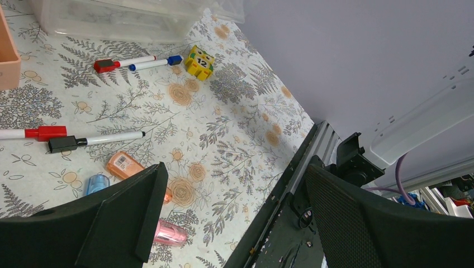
Query: distance from fingertips to the blue-capped marker at x=175, y=60?
A: 67 cm B: 34 cm
Result: B: 34 cm
Query: How far are the pincers' tips from the red-capped marker at x=46, y=132?
A: 22 cm B: 47 cm
Result: A: 22 cm
